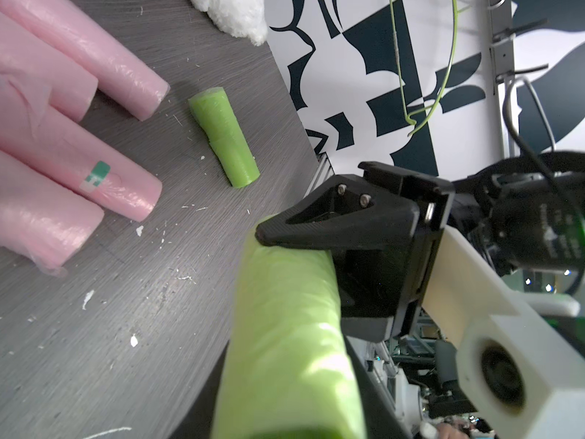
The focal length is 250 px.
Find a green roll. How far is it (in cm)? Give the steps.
Location: (209, 104)
Endpoints: (210, 144), (241, 131)
Apparent size = sqrt((241 - 210)^2 + (144 - 131)^2) = 34 px
True size: about 5.1 cm
Depth = focal length * true size / apparent size = 250 * 5.1 / 34 = 37.5 cm
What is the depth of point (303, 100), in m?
0.705
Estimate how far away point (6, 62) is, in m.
0.175
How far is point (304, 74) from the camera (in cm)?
66.6
